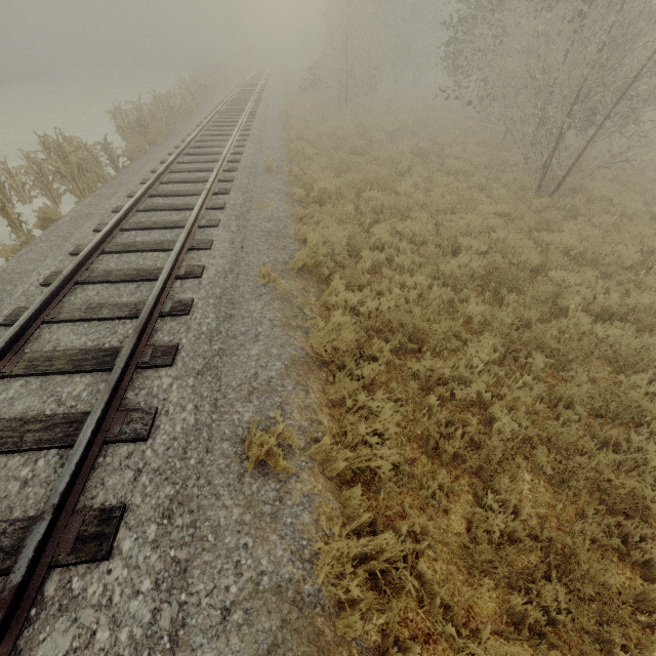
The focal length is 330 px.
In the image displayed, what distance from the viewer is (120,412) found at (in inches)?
135

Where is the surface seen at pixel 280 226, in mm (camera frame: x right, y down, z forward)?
(-1084, -2319, 7457)

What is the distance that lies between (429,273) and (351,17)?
2032 cm

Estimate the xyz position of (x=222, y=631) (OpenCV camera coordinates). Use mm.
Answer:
(-744, 2152, 2322)

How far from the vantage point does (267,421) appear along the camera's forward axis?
361 centimetres

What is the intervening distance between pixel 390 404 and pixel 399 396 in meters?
0.21

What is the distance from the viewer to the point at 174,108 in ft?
55.8

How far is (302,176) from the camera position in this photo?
10680 mm

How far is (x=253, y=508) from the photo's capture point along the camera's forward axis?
294cm

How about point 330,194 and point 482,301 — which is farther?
point 330,194

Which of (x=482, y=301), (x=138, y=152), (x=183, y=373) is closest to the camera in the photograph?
(x=183, y=373)

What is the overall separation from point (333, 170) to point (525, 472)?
10.9 meters

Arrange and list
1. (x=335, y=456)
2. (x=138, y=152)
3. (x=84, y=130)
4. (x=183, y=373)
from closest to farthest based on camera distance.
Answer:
(x=335, y=456) → (x=183, y=373) → (x=138, y=152) → (x=84, y=130)

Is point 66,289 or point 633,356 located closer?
point 633,356

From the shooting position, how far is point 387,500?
11.2 ft

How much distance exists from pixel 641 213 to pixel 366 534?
412 inches

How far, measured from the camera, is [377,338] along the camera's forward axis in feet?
17.8

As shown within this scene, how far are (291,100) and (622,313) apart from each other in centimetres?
2401

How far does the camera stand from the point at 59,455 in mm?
3141

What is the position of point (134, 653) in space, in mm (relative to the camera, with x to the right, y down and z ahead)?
(-1277, 2151, 2168)

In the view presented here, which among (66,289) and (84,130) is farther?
(84,130)
